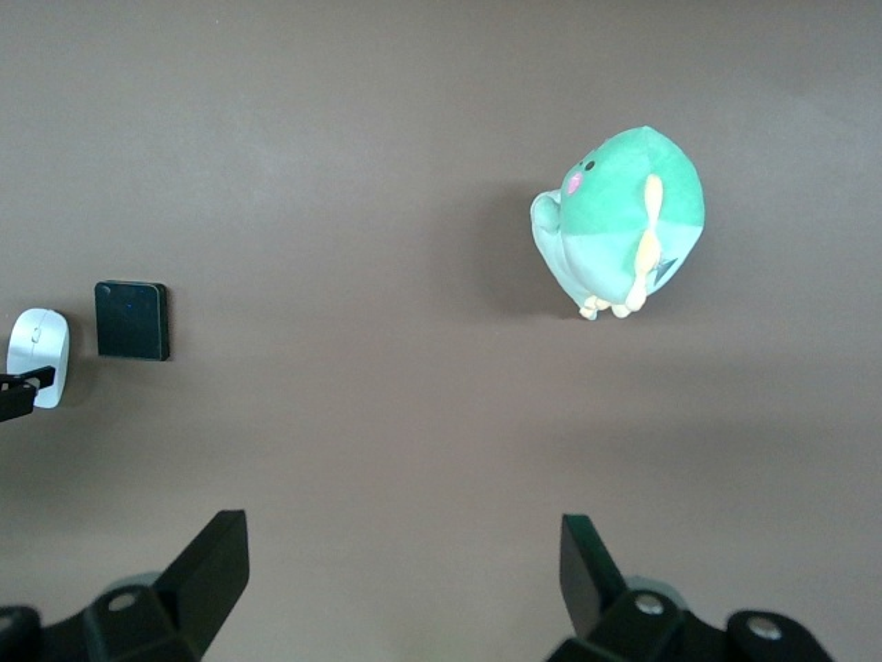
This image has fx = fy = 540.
I'm wondering whether the plush is less wide than 80 millimeters.
[a] No
[b] Yes
a

How far away from the viewer does the white oval mouse sit?
[a] 579 millimeters
[b] 1155 millimeters
[c] 2302 millimeters
a

